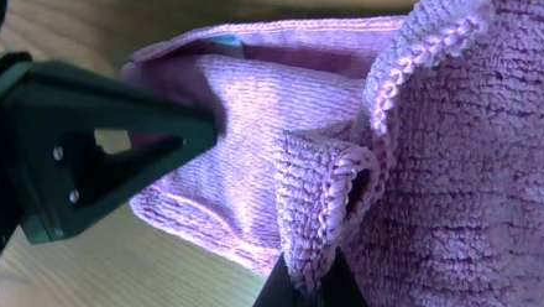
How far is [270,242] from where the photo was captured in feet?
0.577

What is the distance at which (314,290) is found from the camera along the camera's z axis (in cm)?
7.7

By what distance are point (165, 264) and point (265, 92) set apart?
0.135 m

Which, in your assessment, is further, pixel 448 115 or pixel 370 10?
pixel 370 10

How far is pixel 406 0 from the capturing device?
14.9 cm

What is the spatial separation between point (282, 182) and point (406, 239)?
37mm

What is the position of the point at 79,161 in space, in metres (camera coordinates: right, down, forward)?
(-0.084, 0.003, 0.185)

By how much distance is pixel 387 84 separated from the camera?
8.4 cm

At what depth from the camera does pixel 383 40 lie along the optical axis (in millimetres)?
151

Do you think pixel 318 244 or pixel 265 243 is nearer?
pixel 318 244

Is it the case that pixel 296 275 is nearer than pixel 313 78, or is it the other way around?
pixel 296 275

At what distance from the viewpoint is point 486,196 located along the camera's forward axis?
96 mm

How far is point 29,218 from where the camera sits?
174mm

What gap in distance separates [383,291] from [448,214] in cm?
2.5

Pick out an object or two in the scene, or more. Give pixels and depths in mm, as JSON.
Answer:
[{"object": "cloth", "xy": [472, 134], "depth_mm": 97}]

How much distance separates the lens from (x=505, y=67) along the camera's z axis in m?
0.093

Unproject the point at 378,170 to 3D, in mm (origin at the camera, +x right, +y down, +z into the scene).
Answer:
(22, 3, 82)

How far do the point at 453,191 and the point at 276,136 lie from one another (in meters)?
0.085
